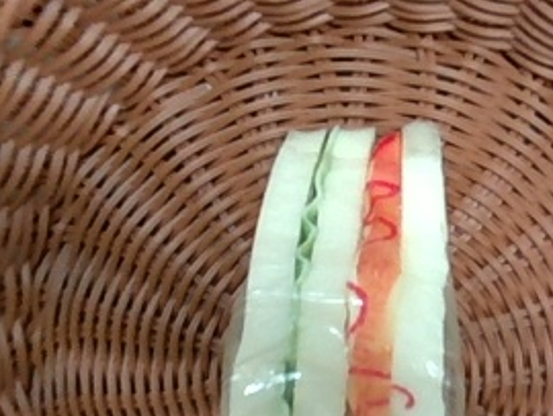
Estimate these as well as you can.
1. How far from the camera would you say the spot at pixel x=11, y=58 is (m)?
about 0.234 meters
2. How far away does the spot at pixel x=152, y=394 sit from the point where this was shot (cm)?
about 26.8 centimeters
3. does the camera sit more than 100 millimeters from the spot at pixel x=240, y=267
yes
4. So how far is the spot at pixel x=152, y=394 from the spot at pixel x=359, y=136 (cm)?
about 11.2 centimeters
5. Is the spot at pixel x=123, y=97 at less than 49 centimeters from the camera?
yes
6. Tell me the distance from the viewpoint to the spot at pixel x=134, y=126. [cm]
about 26.6 centimeters
